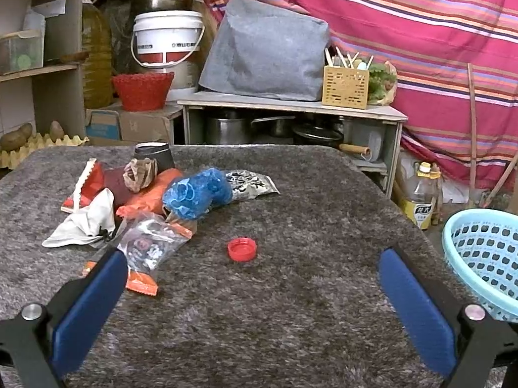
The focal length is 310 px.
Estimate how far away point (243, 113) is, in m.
1.151
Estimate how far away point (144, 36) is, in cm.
112.2
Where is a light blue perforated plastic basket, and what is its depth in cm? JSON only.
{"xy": [507, 240], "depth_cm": 36.8}
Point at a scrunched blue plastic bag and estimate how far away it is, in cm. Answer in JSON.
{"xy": [189, 198], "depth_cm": 32.1}
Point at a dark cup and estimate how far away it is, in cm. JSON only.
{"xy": [158, 151], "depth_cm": 45.5}
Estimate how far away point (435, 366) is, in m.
0.059
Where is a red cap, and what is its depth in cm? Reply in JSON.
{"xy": [241, 247], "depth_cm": 32.7}
